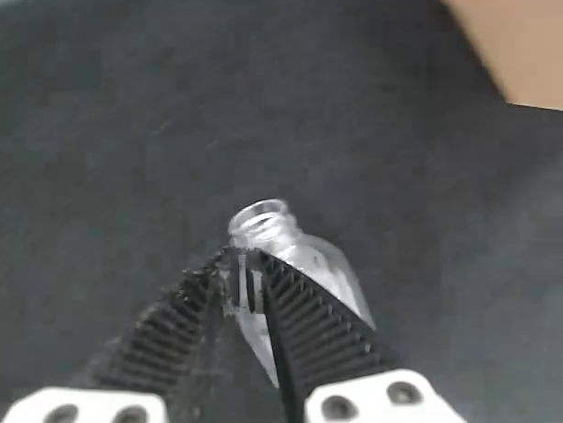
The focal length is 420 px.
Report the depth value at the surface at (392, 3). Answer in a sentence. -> The z-distance from the camera to the surface at (392, 3) is 15cm.
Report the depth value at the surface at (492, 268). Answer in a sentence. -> The z-distance from the camera to the surface at (492, 268) is 20cm.
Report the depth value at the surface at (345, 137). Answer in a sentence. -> The z-distance from the camera to the surface at (345, 137) is 16cm.
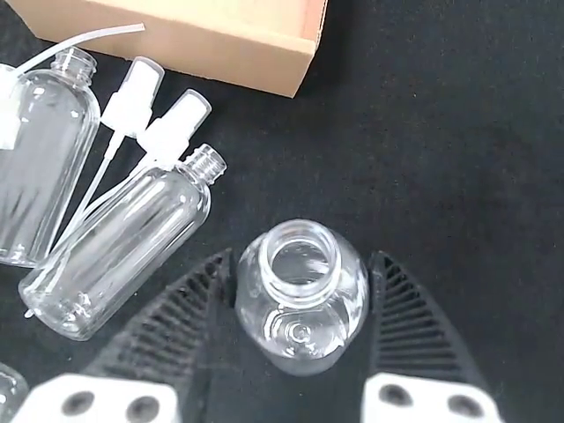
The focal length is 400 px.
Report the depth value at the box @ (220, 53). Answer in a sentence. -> The z-distance from the camera to the box @ (220, 53) is 21cm.
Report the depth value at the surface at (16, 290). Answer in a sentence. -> The z-distance from the camera to the surface at (16, 290) is 21cm.
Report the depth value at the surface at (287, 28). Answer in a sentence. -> The z-distance from the camera to the surface at (287, 28) is 26cm.
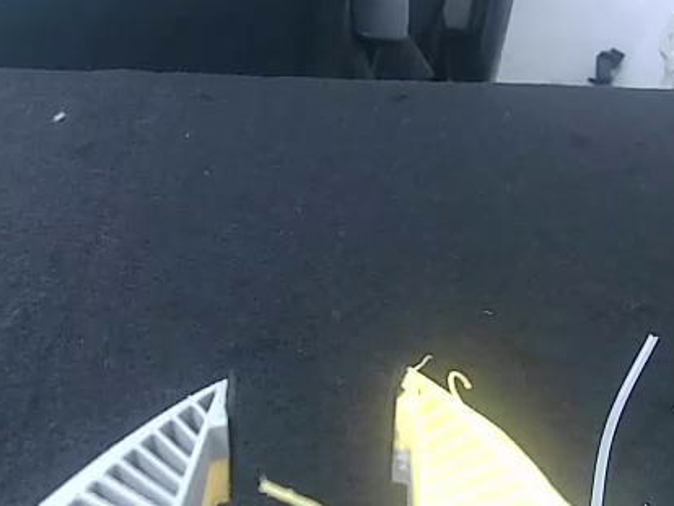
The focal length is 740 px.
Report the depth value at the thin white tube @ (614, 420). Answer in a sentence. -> The z-distance from the camera to the thin white tube @ (614, 420) is 28cm.
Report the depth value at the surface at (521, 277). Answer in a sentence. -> The z-distance from the camera to the surface at (521, 277) is 34cm.
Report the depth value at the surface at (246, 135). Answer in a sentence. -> The z-distance from the camera to the surface at (246, 135) is 44cm.
